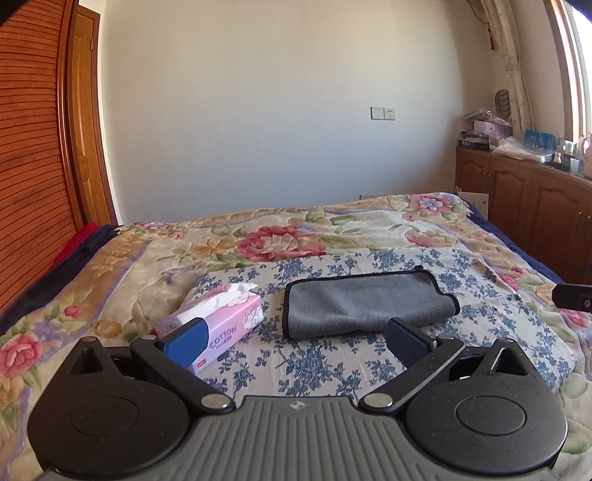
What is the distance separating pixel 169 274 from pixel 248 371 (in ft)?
1.46

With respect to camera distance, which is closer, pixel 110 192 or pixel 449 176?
pixel 110 192

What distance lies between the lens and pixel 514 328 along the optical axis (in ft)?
1.21

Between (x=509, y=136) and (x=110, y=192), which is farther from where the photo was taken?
(x=110, y=192)

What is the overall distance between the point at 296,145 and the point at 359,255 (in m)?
1.27

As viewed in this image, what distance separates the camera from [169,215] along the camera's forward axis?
184.6 centimetres

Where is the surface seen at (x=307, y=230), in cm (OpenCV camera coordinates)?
(3.1, -8.8, 93.4)

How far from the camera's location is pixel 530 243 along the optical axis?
111.1 cm

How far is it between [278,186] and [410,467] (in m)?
1.86

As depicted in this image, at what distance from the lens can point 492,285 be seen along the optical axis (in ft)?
1.66

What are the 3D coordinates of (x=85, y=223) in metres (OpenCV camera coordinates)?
(-0.801, -0.123, 0.804)

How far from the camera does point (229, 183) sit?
70.33 inches

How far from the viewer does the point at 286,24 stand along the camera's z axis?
52.00 inches

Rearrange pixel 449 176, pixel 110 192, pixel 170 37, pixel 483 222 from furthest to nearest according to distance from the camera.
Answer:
pixel 449 176 → pixel 110 192 → pixel 170 37 → pixel 483 222

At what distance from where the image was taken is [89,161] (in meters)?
1.39

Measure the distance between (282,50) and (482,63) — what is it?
157.8 cm

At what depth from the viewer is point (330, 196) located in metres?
1.87

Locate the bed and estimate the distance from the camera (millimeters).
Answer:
[110, 266], 668 millimeters

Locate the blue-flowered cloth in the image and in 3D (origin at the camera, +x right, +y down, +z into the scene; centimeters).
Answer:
[333, 366], at (4.9, 15.5, 36.7)
